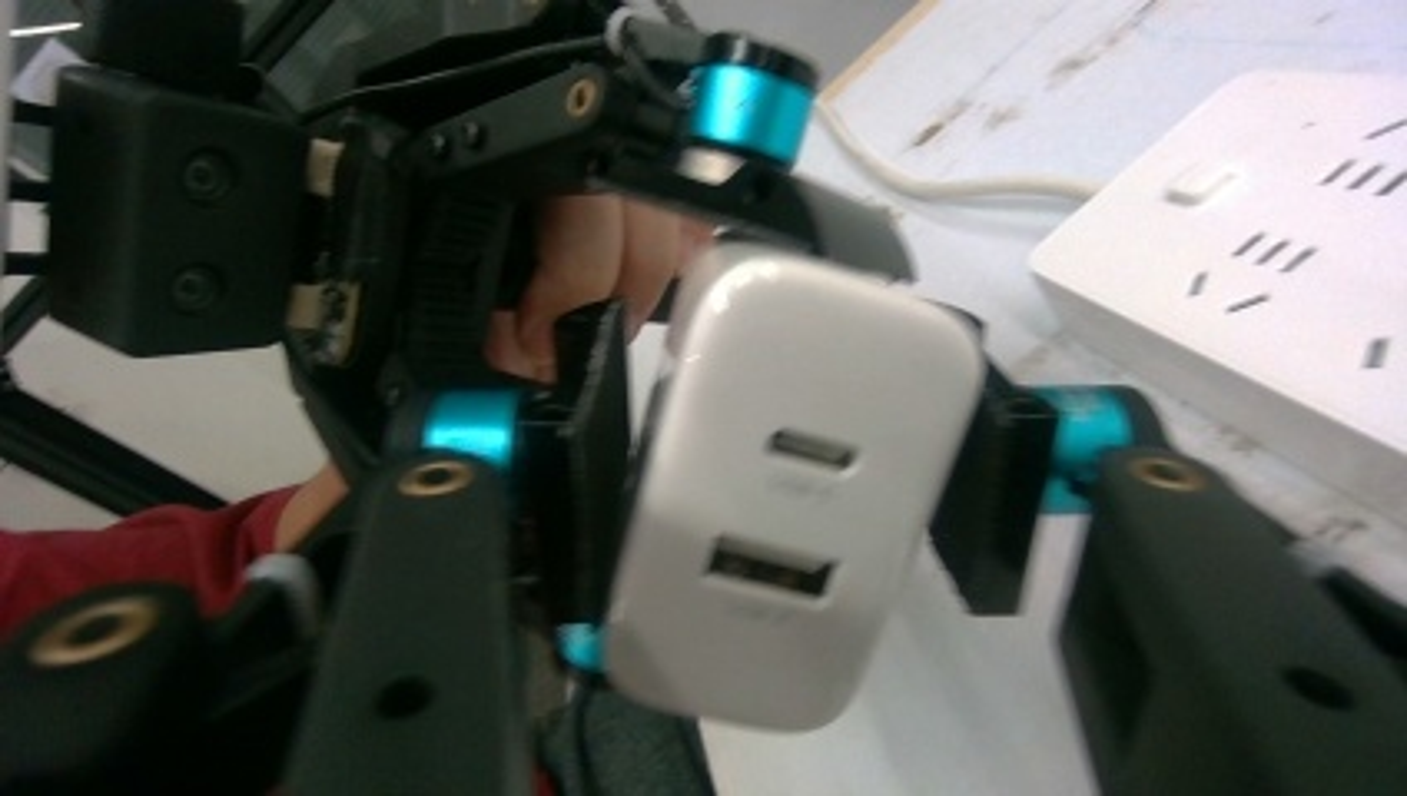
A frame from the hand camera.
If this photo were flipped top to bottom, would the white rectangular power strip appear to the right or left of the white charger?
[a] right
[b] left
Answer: a
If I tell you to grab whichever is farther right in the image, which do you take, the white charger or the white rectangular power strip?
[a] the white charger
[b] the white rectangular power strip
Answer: b
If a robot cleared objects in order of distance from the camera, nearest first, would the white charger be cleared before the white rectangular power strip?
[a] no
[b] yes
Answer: b
